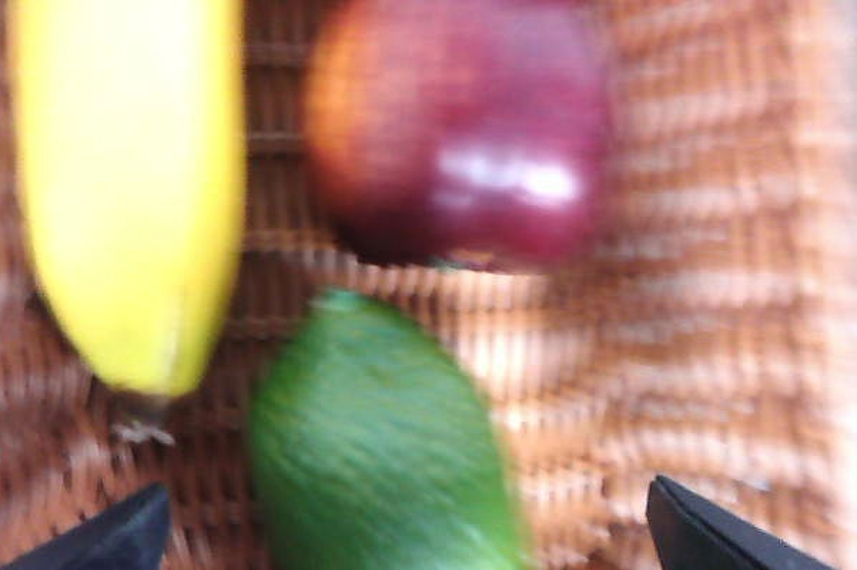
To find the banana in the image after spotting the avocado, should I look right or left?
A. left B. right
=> A
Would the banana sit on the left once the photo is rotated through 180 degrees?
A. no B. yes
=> A
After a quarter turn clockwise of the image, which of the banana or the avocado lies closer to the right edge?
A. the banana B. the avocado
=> A
